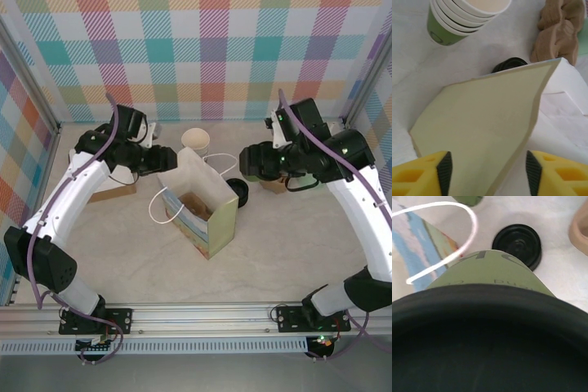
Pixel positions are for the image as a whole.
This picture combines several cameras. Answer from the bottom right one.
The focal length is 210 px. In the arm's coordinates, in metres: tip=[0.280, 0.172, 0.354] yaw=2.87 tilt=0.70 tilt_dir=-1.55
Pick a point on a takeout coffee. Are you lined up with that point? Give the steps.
Takeout coffee: pixel (484, 341)
Where the gripper would land if lowered straight down: (479, 346)
Gap right in the picture ≈ 0.011 m
Gap up in the picture ≈ 0.008 m
Picture right, in the arm's axes = (cos(yaw), sin(yaw)) = (cos(2.87), sin(2.87)) = (-0.963, 0.268)
Picture up, in the arm's axes = (-sin(yaw), cos(yaw)) = (-0.268, -0.963)
Move = gap right × picture right + gap up × picture up = 0.011 × (-0.963, 0.268) + 0.008 × (-0.268, -0.963) = (-0.013, -0.005) m
Target = tip + move = (0.280, 0.172) + (-0.013, -0.005) = (0.267, 0.167) m
Distance to move = √((-0.013)² + (-0.005)²) = 0.014 m
Lined up (within 0.02 m)? 0.014 < 0.02, so yes
